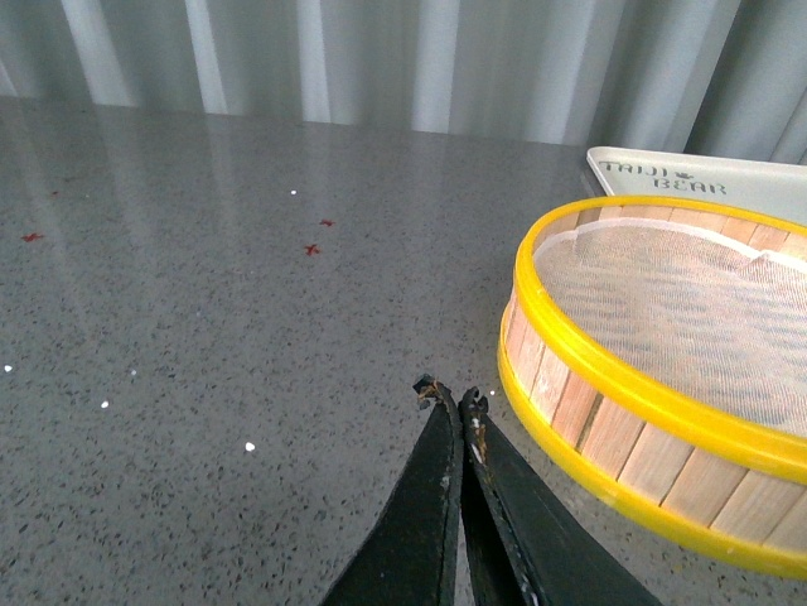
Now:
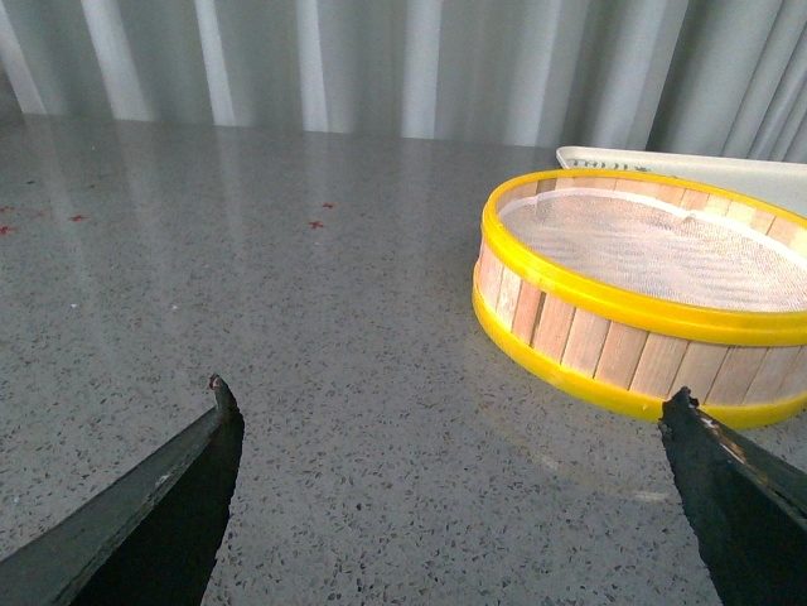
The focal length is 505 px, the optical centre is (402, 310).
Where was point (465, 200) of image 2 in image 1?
[485, 215]
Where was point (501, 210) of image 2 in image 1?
[536, 250]
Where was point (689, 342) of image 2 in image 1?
[804, 489]
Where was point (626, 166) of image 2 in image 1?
[665, 171]
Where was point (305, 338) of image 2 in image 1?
[291, 424]
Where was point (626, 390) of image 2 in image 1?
[705, 527]
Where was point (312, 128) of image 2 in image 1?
[312, 117]
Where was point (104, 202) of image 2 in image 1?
[67, 215]
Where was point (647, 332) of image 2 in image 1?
[746, 469]
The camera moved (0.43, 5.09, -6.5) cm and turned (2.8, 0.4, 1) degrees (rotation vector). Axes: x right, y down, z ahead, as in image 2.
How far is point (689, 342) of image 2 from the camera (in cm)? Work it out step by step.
Same point in image 1: (804, 489)
Lens distortion: small
Corrected for the turn = (804, 489) rotated by (-2.8, -0.4, -1) degrees = (809, 509)
Parallax in y = 509 - 342 = 167 px
Pixels from centre = 509 - 310 = 199 px
Depth = (focal length * move down - pixels from centre * move ahead) / parallax = (505 * 5.09 - 199 * (-6.5)) / 167 = (2570.45 - (-1293.5)) / 167 = 3863.95 / 167 = 23.1 cm
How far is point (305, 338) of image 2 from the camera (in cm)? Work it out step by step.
Same point in image 1: (291, 424)
Lens distortion: small
Corrected for the turn = (291, 424) rotated by (-2.8, -0.4, -1) degrees = (288, 452)
Parallax in y = 452 - 338 = 114 px
Pixels from centre = 452 - 310 = 142 px
Depth = (focal length * move down - pixels from centre * move ahead) / parallax = (505 * 5.09 - 142 * (-6.5)) / 114 = (2570.45 - (-923)) / 114 = 3493.45 / 114 = 30.6 cm
